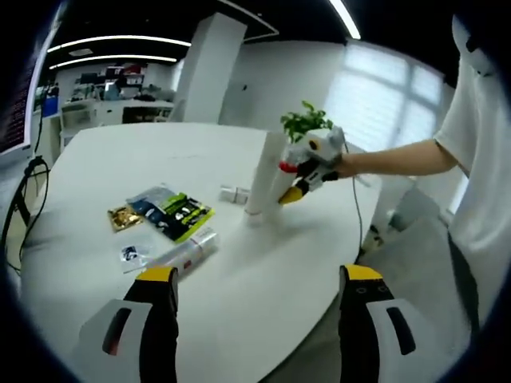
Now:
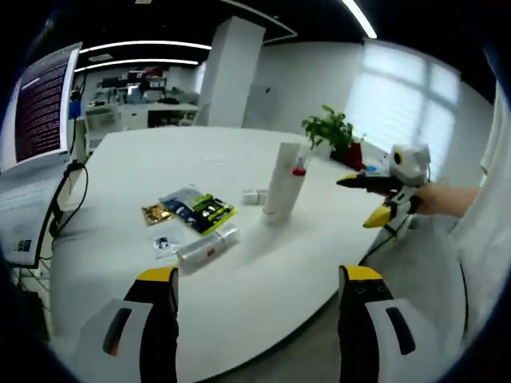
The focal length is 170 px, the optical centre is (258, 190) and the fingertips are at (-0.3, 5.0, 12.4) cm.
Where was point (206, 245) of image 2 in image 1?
[181, 256]
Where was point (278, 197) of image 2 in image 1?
[262, 195]
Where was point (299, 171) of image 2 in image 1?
[286, 166]
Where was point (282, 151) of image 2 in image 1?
[268, 143]
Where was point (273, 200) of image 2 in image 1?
[256, 198]
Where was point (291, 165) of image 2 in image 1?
[276, 159]
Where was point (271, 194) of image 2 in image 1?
[254, 191]
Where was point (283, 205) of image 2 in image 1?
[268, 204]
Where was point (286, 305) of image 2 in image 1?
[281, 321]
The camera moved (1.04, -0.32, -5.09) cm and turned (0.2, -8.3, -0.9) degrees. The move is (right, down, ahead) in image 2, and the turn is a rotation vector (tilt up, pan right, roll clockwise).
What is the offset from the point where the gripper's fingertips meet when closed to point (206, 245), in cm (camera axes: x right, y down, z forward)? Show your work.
Match in image 1: (181, 256)
Lens distortion: too large to triangulate
Estimated depth: about 26.0 cm
Right of the camera: about -8.7 cm
Down from the camera: about 9.0 cm
From the fingertips = (right, down, depth) - fingertips = (-8.7, 9.0, 26.0) - (-0.3, 5.0, 12.4) = (-8.4, 4.0, 13.6) cm
If I closed now, would that point be between the fingertips? no
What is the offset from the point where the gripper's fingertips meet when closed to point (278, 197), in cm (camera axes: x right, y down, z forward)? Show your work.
Match in image 1: (262, 195)
Lens distortion: small
With the camera's turn undone = (262, 195) rotated by (-0.2, 8.3, 0.9) degrees = (287, 196)
Shift in x = 287 - 278 = 9 px, too small to triangulate
Estimated depth: about 35.3 cm
Right of the camera = (x - centre x) * depth / focal length = (278 - 258) * 35.3 / 170 = 4.2 cm
Down from the camera = (y - centre y) * depth / focal length = (197 - 190) * 35.3 / 170 = 1.5 cm
From the fingertips = (right, down, depth) - fingertips = (4.2, 1.5, 35.3) - (-0.3, 5.0, 12.4) = (4.5, -3.5, 22.9) cm
If I closed now, would that point be between the fingertips? no
